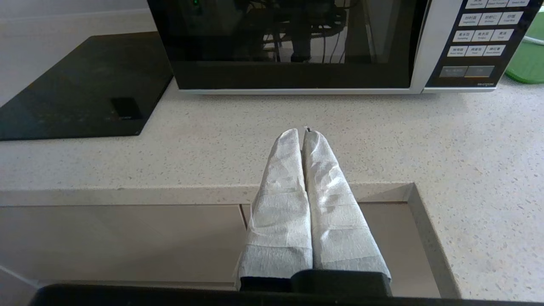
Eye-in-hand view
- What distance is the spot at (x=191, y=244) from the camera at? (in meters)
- ~0.474 meters.
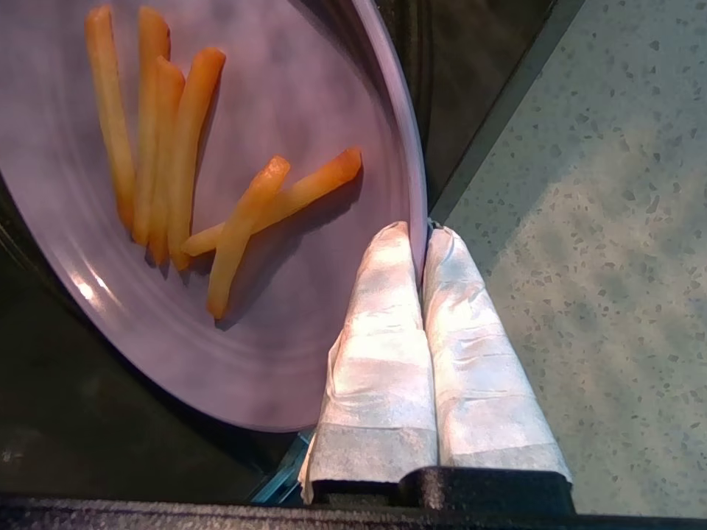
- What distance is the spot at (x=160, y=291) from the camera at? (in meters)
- ~0.210 meters.
